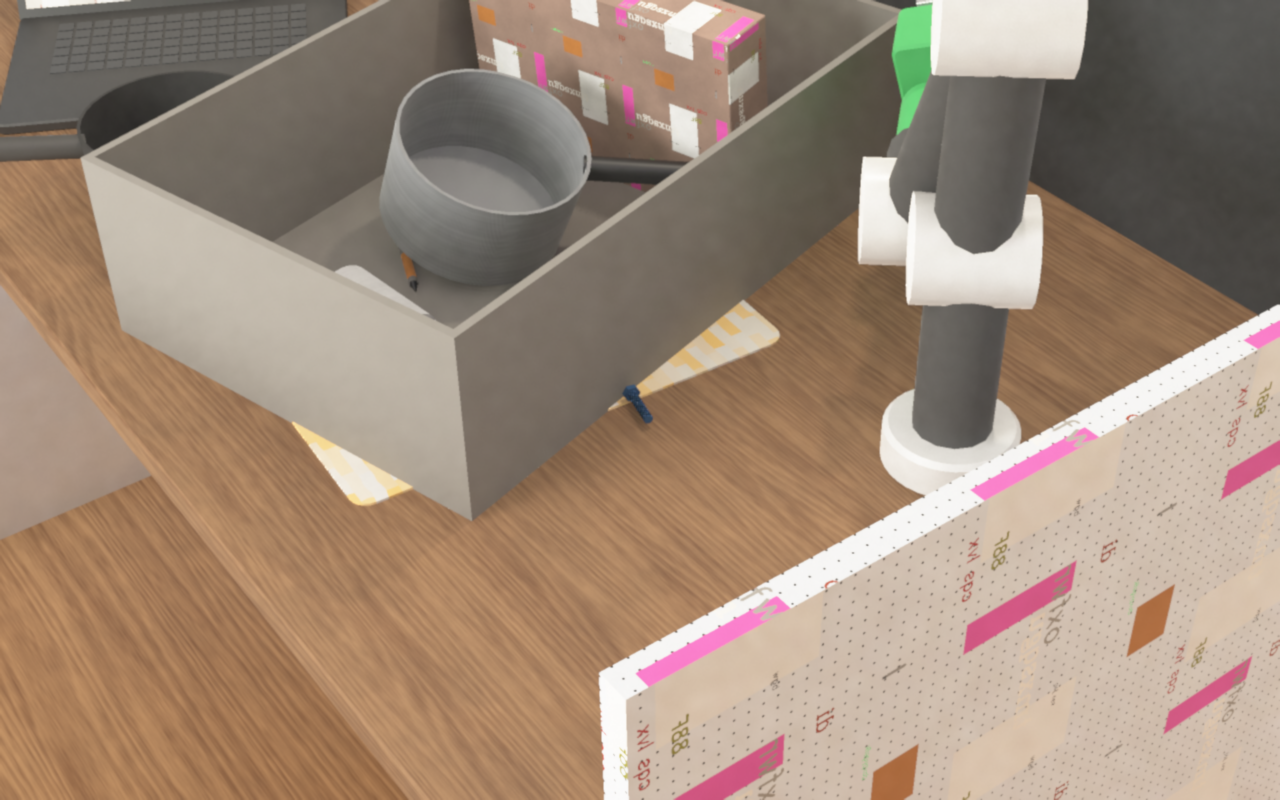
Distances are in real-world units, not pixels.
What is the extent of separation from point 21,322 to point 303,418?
1076mm

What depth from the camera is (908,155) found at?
4.191 feet

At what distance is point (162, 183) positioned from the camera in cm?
152.1

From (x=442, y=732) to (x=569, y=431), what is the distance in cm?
30.5

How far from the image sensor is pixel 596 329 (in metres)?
1.401

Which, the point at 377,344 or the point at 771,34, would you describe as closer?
the point at 377,344

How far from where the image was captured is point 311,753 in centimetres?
221.6

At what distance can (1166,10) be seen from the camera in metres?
1.504

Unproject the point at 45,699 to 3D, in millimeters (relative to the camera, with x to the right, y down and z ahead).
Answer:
(-744, 375, 2291)

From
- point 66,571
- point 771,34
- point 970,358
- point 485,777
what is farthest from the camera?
point 66,571

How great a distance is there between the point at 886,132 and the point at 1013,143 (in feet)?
1.643

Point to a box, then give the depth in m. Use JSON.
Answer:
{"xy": [634, 68], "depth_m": 1.618}

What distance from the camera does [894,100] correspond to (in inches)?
65.44

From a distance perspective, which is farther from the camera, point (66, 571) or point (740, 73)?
point (66, 571)

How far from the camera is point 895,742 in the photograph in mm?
974

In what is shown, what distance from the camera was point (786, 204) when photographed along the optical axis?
5.155 ft

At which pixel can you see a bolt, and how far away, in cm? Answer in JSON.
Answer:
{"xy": [637, 402], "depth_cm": 145.2}

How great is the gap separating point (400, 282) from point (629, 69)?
0.277 metres

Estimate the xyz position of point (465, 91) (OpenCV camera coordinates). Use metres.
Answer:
(-0.154, -0.272, 1.616)
